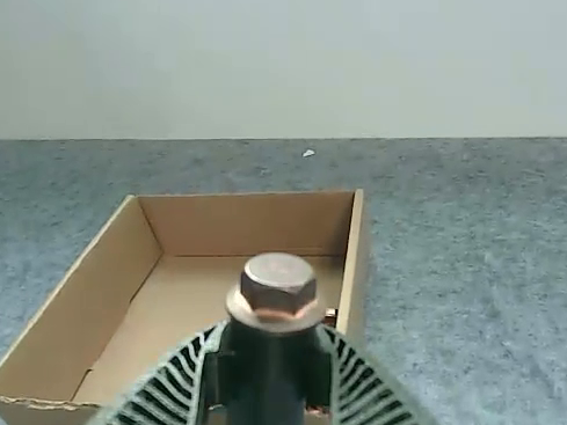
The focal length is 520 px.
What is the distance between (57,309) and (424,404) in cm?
18.5

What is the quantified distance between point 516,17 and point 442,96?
0.077 m

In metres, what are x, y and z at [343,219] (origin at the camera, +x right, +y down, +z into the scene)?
(0.037, 0.004, 0.319)

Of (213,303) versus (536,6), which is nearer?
(213,303)

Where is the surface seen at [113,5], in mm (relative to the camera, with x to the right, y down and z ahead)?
(-151, -183, 479)

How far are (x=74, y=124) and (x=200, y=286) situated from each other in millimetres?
329

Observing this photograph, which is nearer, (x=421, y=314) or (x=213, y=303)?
(x=421, y=314)

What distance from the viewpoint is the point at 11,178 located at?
20.76 inches

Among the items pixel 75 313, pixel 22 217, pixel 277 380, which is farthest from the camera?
pixel 22 217

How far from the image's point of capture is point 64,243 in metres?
0.408

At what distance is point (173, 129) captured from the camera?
1.758 feet

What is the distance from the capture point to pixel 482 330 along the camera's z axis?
0.871 feet

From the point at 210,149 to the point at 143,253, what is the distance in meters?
0.186

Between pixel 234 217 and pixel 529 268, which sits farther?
pixel 234 217

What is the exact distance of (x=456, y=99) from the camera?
1.403 feet

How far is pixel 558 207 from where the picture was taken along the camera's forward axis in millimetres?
341

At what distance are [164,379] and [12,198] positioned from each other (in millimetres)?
452

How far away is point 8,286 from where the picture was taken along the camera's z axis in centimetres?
37.3

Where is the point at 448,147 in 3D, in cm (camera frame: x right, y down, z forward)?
(13.7, -5.4, 43.3)

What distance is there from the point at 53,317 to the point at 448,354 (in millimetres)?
197

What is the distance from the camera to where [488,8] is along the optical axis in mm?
383

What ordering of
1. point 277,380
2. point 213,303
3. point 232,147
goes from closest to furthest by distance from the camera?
point 277,380 < point 213,303 < point 232,147

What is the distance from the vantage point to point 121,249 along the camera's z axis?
0.320 meters
